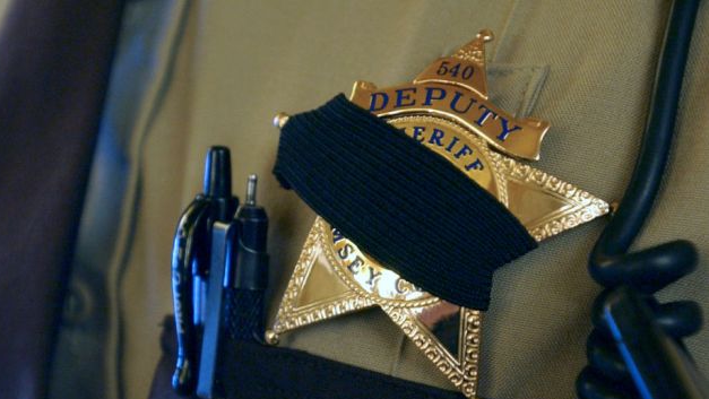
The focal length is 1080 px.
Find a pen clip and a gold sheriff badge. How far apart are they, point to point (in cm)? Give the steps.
Pen clip: at (183, 288), depth ≈ 21.4 cm
Gold sheriff badge: at (477, 156), depth ≈ 19.6 cm
Gap across the image ≈ 6.1 cm
Depth gap = 21.4 − 19.6 = 1.8 cm
Total distance = √(gap across the image² + depth gap²) = √(6.1² + 1.8²) = 6.4 cm
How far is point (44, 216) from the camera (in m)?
0.247
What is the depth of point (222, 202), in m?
0.220
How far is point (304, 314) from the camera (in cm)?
21.2
